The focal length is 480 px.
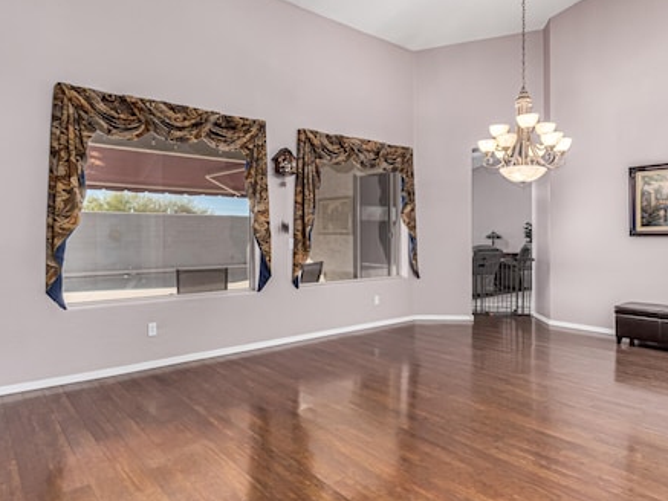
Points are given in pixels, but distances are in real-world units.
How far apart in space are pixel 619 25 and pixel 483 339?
4269mm

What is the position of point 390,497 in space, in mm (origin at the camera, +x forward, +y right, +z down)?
(2517, 289, 1250)

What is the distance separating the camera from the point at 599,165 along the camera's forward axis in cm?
607

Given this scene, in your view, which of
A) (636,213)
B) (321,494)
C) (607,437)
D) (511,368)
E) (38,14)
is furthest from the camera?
(636,213)

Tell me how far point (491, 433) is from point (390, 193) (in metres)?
4.42

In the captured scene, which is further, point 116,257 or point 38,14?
point 116,257

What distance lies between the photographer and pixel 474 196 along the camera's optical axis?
12.7 metres

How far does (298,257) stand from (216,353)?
56.1 inches

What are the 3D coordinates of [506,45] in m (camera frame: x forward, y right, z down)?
(6.78, 2.52, -3.00)

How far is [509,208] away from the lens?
39.8ft

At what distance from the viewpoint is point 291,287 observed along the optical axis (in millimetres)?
5778

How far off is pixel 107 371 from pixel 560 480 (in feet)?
12.4

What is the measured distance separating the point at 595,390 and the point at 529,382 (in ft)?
1.70

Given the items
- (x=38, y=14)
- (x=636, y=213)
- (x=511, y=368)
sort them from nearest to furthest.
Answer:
(x=38, y=14)
(x=511, y=368)
(x=636, y=213)

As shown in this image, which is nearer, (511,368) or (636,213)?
(511,368)

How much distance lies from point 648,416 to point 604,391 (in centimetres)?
52

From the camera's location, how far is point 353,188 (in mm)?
6838

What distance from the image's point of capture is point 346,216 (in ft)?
22.2

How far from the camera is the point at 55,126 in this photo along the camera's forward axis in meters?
4.09

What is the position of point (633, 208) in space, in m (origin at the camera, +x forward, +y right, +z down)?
(5.78, 3.65, -0.52)

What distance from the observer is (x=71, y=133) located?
414cm

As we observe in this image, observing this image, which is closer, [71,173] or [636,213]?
[71,173]

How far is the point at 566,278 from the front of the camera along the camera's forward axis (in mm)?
6479
